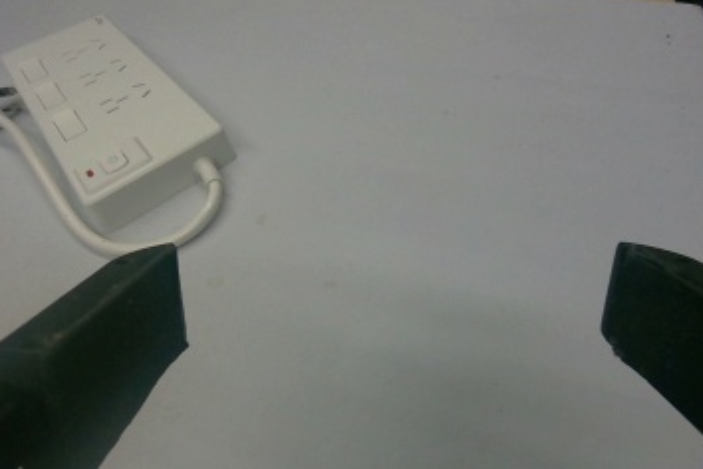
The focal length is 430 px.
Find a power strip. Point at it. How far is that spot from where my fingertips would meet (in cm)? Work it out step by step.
Where the fingertips would meet: at (384, 255), depth ≈ 11.2 cm
Power strip: at (128, 130), depth ≈ 26.0 cm
Forward = object depth − fingertip depth = 26.0 − 11.2 = 14.8 cm
Right of the fingertips ≈ -14.4 cm
Down from the fingertips ≈ -6.7 cm
Straight-line distance = √(forward² + right² + down²) = √(14.8² + (-14.4)² + (-6.7)²) = 21.7 cm
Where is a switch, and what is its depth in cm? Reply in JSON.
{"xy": [66, 120], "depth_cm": 27.3}
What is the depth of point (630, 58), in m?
0.294
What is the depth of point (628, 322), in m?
0.083
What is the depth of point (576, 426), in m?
0.162
